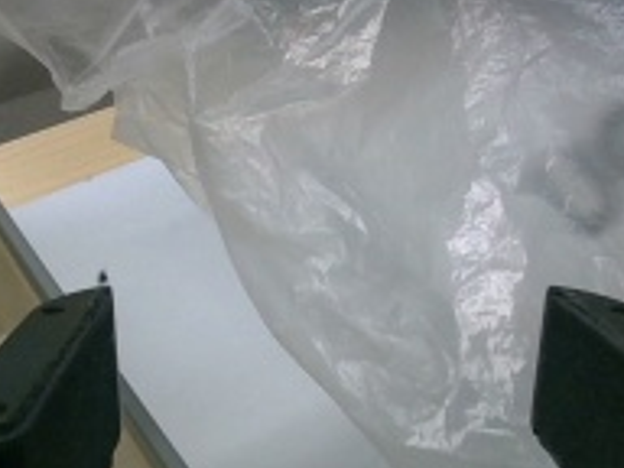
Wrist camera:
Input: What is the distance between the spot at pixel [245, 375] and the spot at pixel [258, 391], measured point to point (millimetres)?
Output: 10
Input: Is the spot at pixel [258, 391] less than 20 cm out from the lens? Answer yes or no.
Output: No.
